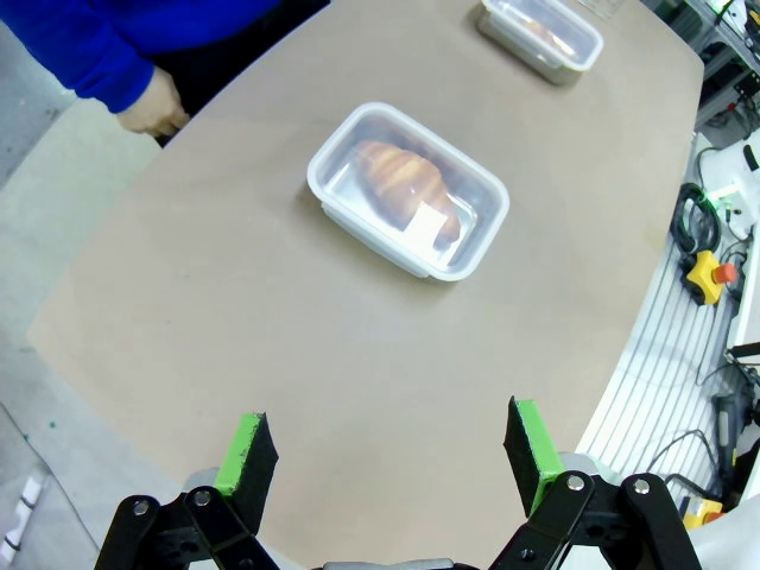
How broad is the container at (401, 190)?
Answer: 5.4 in
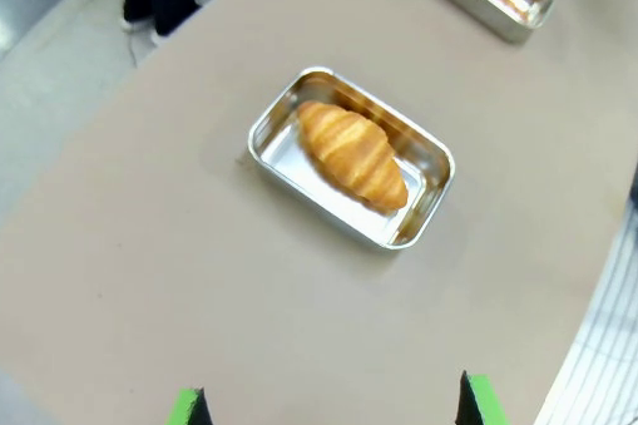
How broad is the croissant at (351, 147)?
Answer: 2.8 in
